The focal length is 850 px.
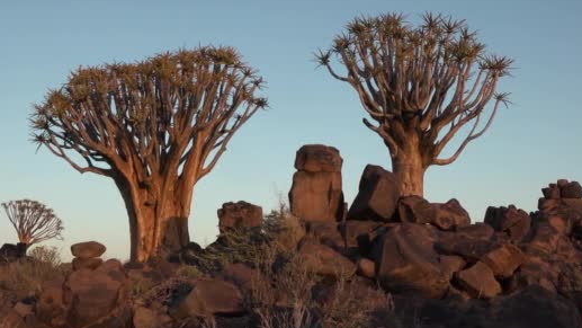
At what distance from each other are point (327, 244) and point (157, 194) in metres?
9.49

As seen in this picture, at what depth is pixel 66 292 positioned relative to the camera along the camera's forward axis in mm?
9271

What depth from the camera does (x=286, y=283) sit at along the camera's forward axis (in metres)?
9.65

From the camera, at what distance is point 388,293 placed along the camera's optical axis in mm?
9938

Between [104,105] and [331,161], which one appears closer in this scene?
[331,161]

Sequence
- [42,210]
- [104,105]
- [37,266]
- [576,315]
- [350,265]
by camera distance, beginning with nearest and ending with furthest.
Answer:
[576,315], [350,265], [37,266], [104,105], [42,210]

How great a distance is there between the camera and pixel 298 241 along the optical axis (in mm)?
11942

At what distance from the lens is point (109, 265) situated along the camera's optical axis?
11122mm

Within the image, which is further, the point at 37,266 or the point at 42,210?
the point at 42,210

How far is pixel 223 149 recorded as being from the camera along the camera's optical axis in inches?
896

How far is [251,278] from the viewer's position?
9.85 meters

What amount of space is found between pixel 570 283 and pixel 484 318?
3762mm

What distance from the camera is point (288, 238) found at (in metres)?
12.4

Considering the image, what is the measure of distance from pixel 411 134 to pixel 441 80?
1.61 meters

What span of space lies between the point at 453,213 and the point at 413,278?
136 inches

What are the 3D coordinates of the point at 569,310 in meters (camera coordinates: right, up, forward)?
(2.85, -1.50, 8.64)

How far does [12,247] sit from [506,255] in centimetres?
1483

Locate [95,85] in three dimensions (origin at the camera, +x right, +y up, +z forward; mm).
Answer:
(-5086, 2046, 22141)

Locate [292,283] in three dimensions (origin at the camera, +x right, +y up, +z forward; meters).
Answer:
(0.01, -1.32, 9.42)

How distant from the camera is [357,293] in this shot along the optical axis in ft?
31.3

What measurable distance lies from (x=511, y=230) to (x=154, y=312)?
321 inches

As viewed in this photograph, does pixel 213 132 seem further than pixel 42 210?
No

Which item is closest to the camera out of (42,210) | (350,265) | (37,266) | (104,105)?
(350,265)
